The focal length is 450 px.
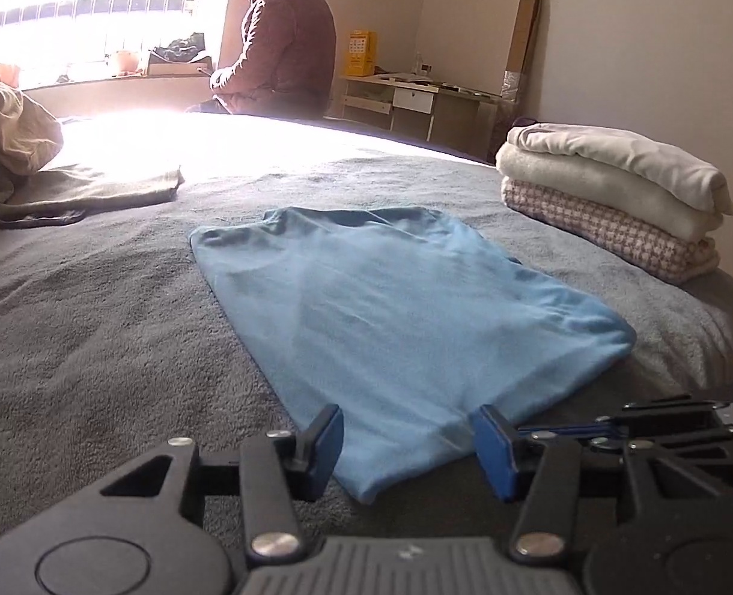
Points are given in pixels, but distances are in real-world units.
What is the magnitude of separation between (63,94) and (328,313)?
234.5 cm

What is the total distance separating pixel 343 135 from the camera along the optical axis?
104.6 centimetres

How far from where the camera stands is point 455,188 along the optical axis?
699 millimetres

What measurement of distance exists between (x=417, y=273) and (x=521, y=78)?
2099 millimetres

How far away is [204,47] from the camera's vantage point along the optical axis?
2.286 metres

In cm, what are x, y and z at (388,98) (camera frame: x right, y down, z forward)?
(9.6, -102.9, 215.8)

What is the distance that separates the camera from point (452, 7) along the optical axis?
89.41 inches

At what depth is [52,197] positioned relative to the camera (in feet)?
1.611

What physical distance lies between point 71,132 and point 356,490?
1.245m

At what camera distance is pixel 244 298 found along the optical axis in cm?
28.4

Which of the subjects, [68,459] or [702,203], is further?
[702,203]

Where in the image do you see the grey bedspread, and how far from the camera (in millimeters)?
(75, 320), 254 millimeters

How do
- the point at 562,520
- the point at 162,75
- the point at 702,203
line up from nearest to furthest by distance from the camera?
the point at 562,520
the point at 702,203
the point at 162,75

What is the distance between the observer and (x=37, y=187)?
1.694ft

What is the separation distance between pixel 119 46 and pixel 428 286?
308.9cm

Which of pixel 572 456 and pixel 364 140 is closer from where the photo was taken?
pixel 572 456

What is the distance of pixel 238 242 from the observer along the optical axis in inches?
14.36

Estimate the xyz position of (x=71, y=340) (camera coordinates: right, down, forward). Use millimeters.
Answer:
(-186, 25, 237)
